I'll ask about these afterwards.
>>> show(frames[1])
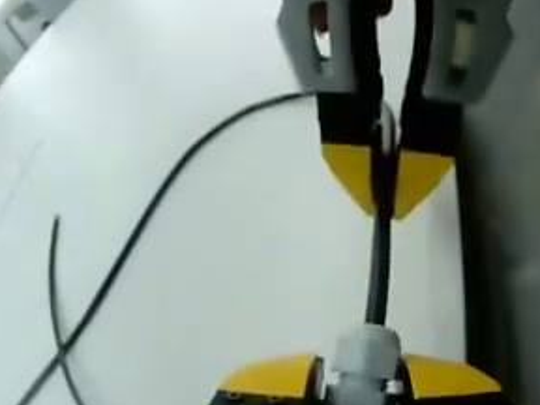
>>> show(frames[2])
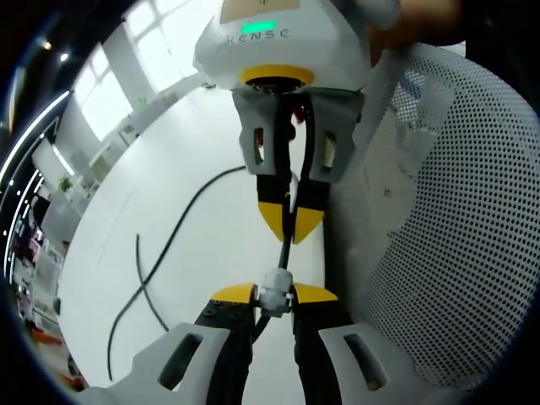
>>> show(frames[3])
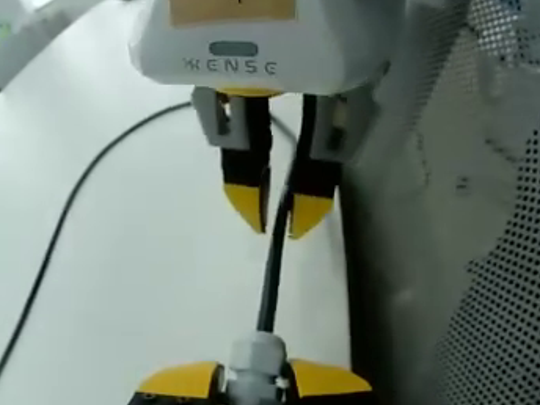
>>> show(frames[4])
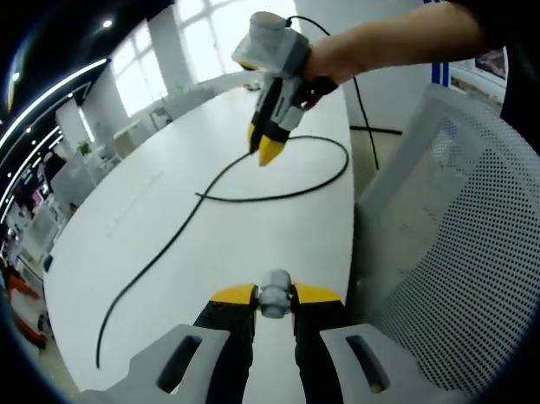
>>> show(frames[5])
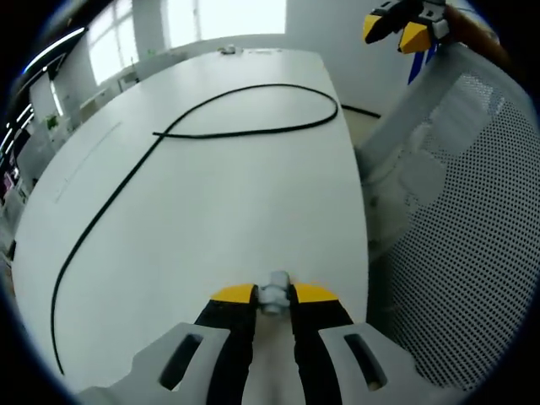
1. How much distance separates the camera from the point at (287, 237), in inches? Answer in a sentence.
It's about 6.0 inches away.
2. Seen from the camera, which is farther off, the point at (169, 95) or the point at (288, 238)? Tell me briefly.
Looks like the point at (169, 95).
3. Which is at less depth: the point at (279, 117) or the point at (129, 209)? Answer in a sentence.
The point at (129, 209) is in front.
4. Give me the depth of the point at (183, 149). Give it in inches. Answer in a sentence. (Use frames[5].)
The depth is 8.8 inches.
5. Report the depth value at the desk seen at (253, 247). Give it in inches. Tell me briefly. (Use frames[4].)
Roughly 10.8 inches.
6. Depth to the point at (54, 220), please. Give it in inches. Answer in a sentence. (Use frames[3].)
That's 13.4 inches.
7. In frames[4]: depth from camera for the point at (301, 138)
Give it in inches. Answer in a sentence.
The depth is 20.1 inches.
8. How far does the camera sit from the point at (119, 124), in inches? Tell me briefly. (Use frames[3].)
Depth: 17.2 inches.
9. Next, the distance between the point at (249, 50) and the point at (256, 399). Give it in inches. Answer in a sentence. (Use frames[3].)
That's roughly 4.0 inches.
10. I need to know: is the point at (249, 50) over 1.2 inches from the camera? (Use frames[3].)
yes
